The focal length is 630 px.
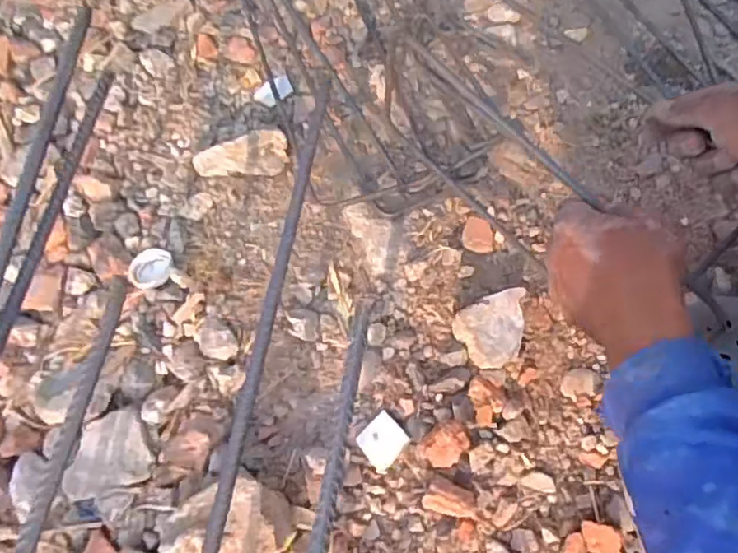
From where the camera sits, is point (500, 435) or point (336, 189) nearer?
point (500, 435)

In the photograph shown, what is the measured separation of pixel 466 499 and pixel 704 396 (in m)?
0.275

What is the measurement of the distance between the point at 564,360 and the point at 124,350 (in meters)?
0.397

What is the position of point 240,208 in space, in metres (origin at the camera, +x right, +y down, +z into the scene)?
(-0.127, -0.069, 0.643)

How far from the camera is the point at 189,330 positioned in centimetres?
60.2

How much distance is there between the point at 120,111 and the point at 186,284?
0.219 meters

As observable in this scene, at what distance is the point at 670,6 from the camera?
67.7 cm

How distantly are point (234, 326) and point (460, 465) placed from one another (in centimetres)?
24.0

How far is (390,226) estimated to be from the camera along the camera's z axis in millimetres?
608

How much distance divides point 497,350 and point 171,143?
403 mm

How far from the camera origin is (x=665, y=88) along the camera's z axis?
2.095 ft

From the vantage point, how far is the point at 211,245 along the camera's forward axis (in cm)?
63.0

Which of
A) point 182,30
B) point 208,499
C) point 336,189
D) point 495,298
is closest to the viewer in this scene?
point 208,499

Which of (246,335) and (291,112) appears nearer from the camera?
(246,335)

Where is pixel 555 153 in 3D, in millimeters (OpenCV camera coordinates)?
(195, -129, 634)

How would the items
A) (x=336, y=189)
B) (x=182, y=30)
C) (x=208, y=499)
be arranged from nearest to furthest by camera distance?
(x=208, y=499), (x=336, y=189), (x=182, y=30)

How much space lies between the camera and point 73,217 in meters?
0.651

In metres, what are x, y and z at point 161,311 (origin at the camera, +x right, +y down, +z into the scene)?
(-0.190, 0.031, 0.606)

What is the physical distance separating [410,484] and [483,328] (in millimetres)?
144

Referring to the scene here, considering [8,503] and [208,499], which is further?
[8,503]

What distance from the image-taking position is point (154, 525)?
1.770ft

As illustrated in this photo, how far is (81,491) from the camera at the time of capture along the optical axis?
0.553m

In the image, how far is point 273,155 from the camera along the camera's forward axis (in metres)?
0.639
